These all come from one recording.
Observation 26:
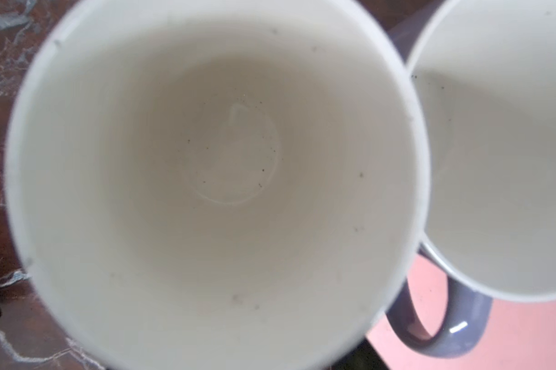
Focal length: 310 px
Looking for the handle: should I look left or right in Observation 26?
Right.
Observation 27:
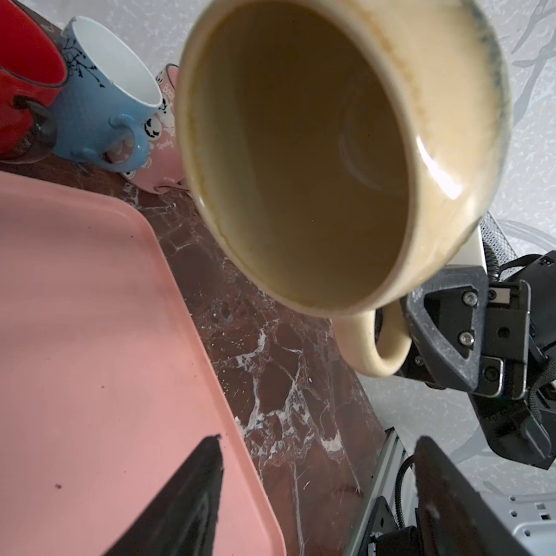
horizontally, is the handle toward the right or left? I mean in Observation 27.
Right.
